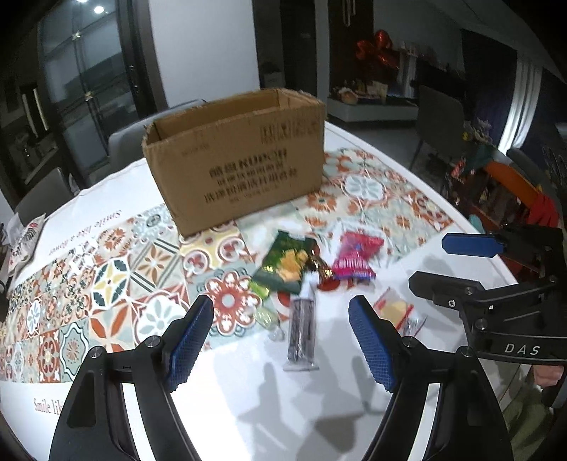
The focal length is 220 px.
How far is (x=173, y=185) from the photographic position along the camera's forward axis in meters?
0.234

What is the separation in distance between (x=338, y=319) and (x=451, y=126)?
142.6 cm

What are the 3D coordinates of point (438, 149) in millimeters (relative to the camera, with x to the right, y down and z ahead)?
(1088, -634, 1118)

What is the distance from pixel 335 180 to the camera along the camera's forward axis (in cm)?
37.7

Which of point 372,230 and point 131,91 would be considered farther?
point 131,91

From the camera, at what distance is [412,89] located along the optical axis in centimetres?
231.0

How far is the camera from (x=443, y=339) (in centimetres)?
18.3

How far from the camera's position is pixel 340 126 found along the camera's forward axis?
2285 mm

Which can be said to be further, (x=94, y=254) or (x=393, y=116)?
(x=393, y=116)

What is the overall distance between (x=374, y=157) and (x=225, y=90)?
114.4 centimetres

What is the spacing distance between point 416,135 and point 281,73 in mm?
2252

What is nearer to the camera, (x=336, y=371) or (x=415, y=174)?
(x=336, y=371)

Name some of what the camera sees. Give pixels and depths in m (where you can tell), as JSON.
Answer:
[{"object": "white table", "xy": [248, 407], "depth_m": 0.162}, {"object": "clear-wrapped yellow cake", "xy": [395, 308]}, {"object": "red-pink packet", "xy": [354, 255], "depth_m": 0.235}, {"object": "open cardboard box", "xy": [237, 159], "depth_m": 0.249}, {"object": "green packet", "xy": [285, 260], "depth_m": 0.242}, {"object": "dark stick packet", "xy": [303, 326], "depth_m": 0.200}]

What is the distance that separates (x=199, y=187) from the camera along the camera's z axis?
0.833 feet

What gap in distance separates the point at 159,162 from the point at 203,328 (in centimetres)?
19.5

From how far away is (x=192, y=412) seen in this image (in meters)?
0.155

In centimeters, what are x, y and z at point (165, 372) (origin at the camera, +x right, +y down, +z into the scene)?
(-4.3, 4.9, 6.2)

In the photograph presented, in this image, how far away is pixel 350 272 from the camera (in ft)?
0.755
